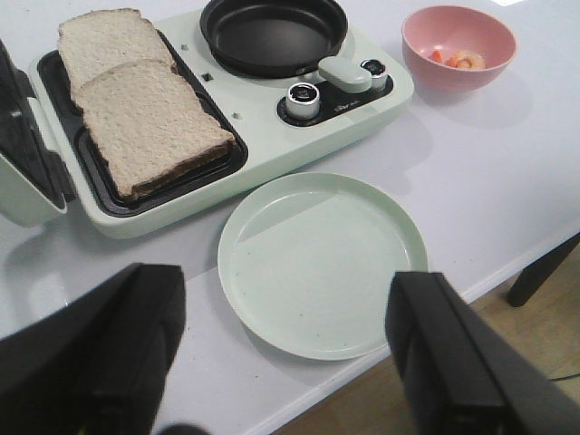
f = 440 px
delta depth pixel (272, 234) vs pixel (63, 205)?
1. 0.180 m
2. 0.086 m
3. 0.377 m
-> 2. 0.086 m
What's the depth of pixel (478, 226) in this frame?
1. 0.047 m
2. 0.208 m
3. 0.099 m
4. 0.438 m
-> 4. 0.438 m
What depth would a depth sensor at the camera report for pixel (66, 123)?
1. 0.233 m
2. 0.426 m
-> 2. 0.426 m
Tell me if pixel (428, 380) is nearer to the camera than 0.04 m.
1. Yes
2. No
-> 2. No
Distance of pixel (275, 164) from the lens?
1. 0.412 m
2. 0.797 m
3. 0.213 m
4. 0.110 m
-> 1. 0.412 m
